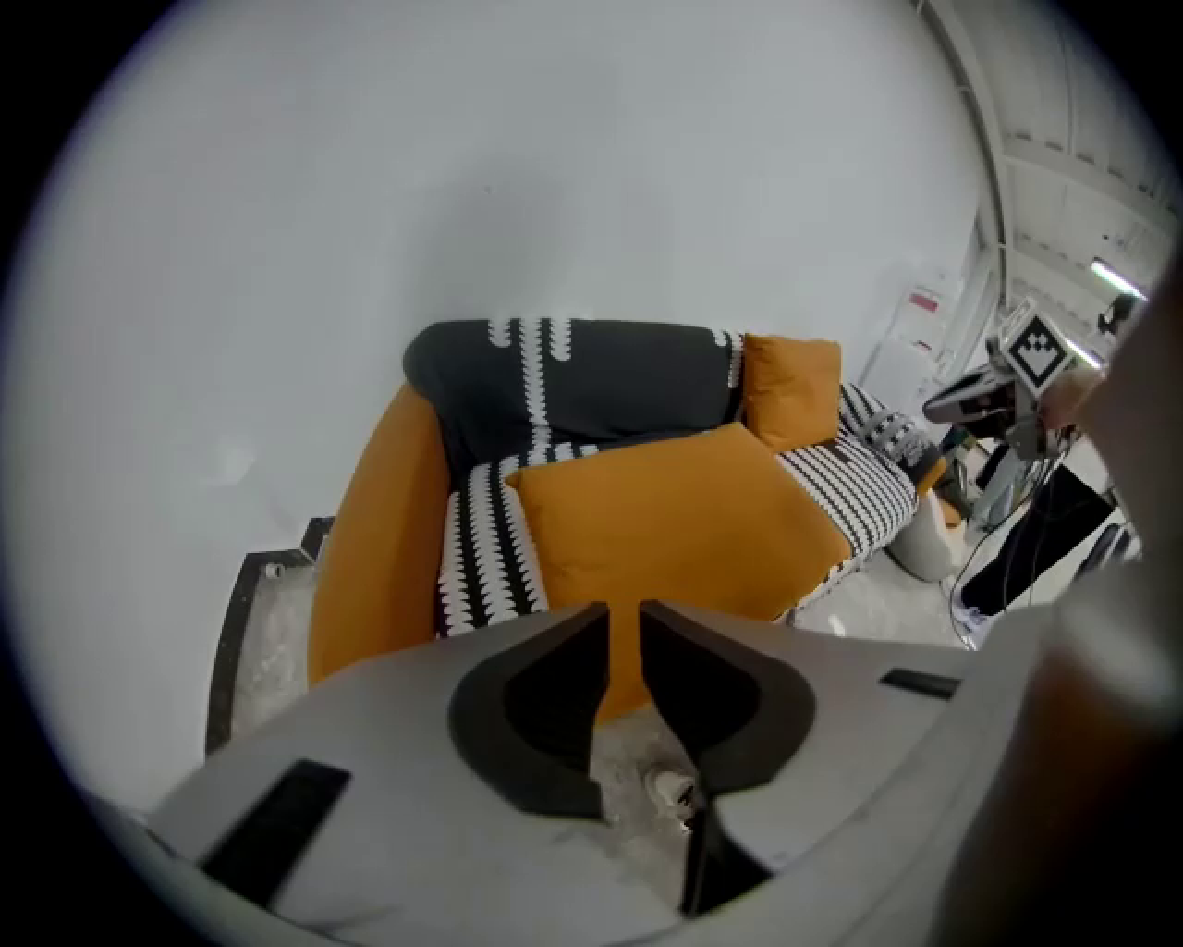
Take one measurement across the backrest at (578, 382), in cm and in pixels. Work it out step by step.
Actual span ≈ 29.9 cm
Endpoints: (566, 319), (591, 442)
Span in the image = √((591 − 566)² + (442 − 319)²) = 126 px
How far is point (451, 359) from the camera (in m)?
0.498
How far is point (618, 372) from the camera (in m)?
0.647
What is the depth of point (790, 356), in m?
0.649
